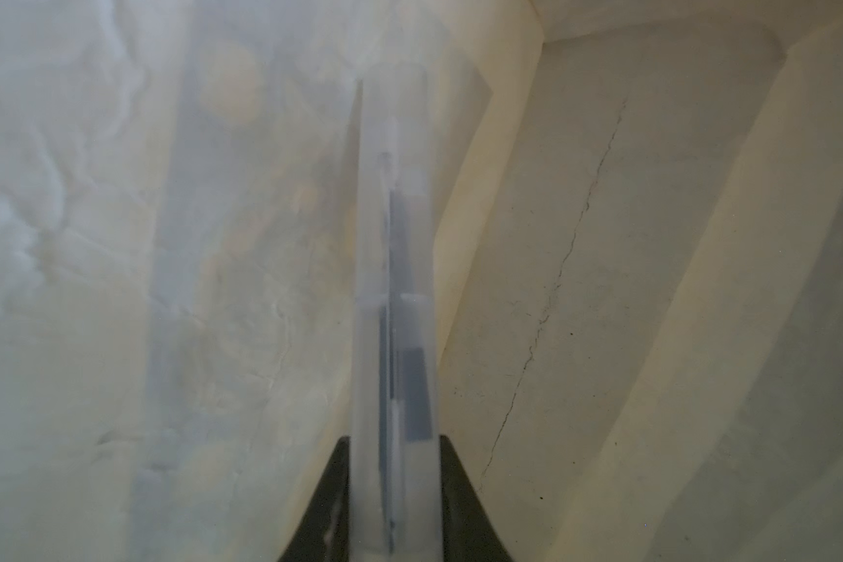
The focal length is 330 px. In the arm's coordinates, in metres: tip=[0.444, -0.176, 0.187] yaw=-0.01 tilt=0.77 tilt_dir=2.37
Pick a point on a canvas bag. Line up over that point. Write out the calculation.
Canvas bag: at (636, 230)
Going straight down, the gripper lands at: (525, 353)
Gap right in the image ≈ 0.064 m
Gap up in the image ≈ 0.075 m
Image right, in the arm's axes = (cos(yaw), sin(yaw)) = (cos(-0.01), sin(-0.01)) = (1.000, -0.010)
Image up, in the arm's axes = (-sin(yaw), cos(yaw)) = (0.010, 1.000)
Move = gap right · image right + gap up · image up = 0.064 · (1.000, -0.010) + 0.075 · (0.010, 1.000) = (0.065, 0.074) m
New position = tip + move = (0.444, -0.176) + (0.065, 0.074) = (0.509, -0.102) m
Length of the move = √(0.065² + 0.074²) = 0.098 m
Lined up before moving (within 0.02 m)? 0.098 ≥ 0.02, so no
